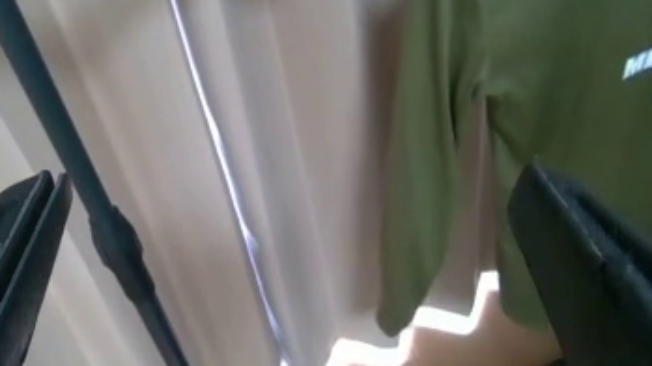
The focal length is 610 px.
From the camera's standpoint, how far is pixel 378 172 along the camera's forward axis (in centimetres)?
93.9

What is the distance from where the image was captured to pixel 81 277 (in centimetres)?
77.8

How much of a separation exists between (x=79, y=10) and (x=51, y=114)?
29.7 centimetres

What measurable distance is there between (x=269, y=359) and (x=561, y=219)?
3.368ft

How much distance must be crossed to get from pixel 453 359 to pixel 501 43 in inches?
32.75

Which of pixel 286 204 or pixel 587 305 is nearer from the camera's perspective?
pixel 587 305

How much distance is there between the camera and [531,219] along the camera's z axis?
166 millimetres

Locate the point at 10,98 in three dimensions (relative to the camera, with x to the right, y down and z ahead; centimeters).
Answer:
(-32.9, -9.0, 60.2)

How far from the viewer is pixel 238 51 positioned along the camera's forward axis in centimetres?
69.3

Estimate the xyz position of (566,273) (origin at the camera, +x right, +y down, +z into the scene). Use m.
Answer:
(0.053, 0.020, 0.144)

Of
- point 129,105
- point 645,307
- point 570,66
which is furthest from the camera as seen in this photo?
point 129,105

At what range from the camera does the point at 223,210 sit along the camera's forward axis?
839 mm

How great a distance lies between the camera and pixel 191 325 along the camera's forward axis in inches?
39.62

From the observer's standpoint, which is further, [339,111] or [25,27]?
[339,111]

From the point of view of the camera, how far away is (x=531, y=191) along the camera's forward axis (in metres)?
0.166

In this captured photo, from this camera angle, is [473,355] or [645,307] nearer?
[645,307]

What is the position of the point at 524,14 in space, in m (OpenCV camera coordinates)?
(0.163, -0.142, 0.548)

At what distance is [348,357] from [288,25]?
75.0 centimetres

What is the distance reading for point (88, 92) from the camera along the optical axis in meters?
0.684

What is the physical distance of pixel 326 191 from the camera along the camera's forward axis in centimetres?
91.4

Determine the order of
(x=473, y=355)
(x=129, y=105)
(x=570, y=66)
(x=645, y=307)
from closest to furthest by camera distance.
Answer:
(x=645, y=307) → (x=570, y=66) → (x=129, y=105) → (x=473, y=355)

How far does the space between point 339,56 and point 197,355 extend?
59.6cm

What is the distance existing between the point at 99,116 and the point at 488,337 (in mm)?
913
